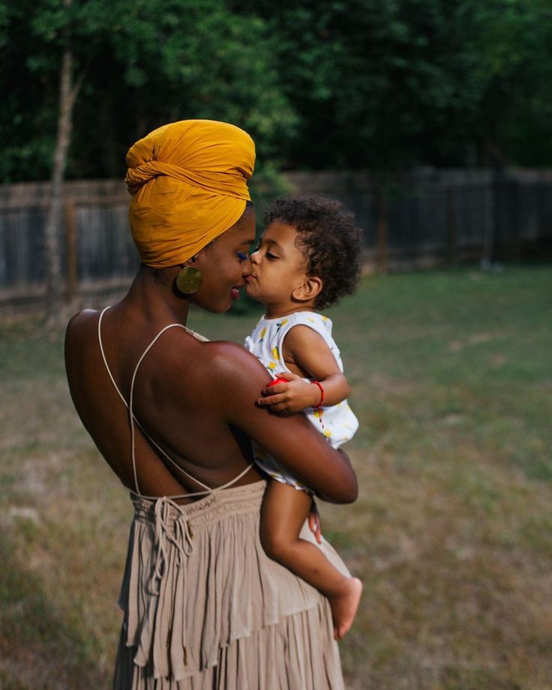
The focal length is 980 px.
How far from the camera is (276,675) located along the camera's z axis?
2.20 meters

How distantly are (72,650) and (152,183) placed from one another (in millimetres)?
2845

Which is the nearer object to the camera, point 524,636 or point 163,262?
point 163,262

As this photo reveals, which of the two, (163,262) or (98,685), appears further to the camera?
(98,685)

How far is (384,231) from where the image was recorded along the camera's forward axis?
19.5 meters

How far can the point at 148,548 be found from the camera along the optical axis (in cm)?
231

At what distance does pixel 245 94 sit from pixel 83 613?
9.66 meters

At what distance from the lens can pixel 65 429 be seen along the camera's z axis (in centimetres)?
746

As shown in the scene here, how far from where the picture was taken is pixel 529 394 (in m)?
8.50

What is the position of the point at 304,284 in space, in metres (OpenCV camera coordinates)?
(0.08, -0.16, 2.55)

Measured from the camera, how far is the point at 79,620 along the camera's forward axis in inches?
178

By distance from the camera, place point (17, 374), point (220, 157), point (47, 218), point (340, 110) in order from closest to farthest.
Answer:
1. point (220, 157)
2. point (17, 374)
3. point (47, 218)
4. point (340, 110)

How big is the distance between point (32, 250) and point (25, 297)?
630 mm

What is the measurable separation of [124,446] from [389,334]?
983cm

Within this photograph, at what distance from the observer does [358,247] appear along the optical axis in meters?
2.59

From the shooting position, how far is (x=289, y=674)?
2215mm

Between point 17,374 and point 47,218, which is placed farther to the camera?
point 47,218

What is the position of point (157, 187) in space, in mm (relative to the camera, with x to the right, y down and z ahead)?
(-246, -327, 2033)

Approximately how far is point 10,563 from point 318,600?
3.18 metres

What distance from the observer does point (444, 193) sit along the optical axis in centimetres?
2092

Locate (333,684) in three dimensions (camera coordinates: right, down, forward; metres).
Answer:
(0.13, 0.80, 2.29)

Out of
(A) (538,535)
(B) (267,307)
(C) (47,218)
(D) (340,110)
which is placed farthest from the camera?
(D) (340,110)

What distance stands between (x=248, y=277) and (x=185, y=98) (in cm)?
1107
